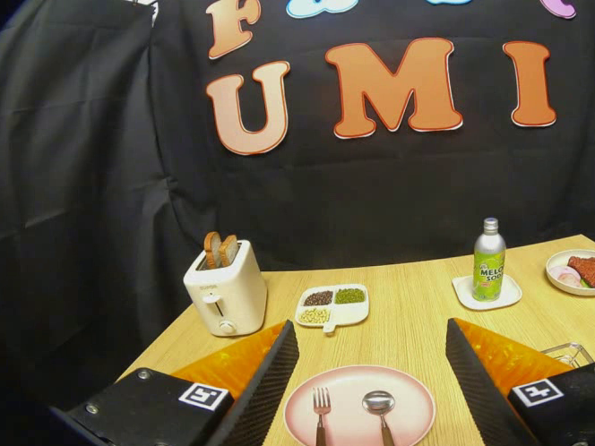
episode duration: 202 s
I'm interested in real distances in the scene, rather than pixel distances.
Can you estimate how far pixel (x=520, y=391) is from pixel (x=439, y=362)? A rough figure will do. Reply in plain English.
Close to 40 cm.

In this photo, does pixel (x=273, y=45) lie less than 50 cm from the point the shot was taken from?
No.

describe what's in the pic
Two black and orange gripper fingers reach over a light wooden table with a fork and spoon on a pink plate, a white toaster holding bread, a divided dish of small items, a green-labelled bottle on a white tray and a plate of food, with big cut-out letters on a black curtain behind.

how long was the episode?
202 s

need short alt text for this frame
Gripper view of a wooden table set with a pink plate, cutlery, a toaster and a drink bottle in front of a black curtain.

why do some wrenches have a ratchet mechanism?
It lets you keep turning a fastener by swinging the handle back and forth without taking the wrench off.

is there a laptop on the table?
No, there's no laptop on the table.

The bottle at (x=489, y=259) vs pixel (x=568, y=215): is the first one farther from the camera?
No.

